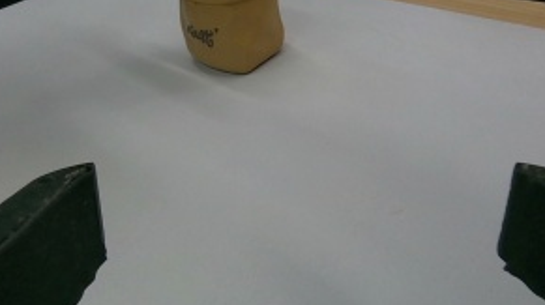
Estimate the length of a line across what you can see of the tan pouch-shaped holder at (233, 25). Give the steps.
Physical span ≈ 7.6 cm
Edge pixels: (180, 17), (278, 3)
Span in pixels = √((278 − 180)² + (17 − 3)²) = 99 px
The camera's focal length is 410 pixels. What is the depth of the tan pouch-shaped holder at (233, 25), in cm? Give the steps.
Distance = focal length × physical span / span in pixels = 410 × 7.6 / 99 = 31.5 cm
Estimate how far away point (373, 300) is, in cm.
16.7
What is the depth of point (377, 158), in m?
0.230
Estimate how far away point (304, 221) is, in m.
0.203
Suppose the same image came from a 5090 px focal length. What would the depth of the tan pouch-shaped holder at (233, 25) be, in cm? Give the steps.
Distance = focal length × physical span / span in pixels = 5090 × 7.6 / 99 = 390.7 cm
